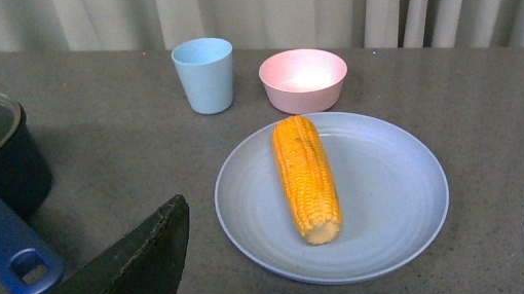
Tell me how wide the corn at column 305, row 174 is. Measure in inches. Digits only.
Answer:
1.9
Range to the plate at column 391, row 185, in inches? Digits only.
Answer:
16.5
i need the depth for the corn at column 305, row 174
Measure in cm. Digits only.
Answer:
37.2
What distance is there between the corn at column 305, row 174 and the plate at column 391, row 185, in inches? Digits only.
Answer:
3.9
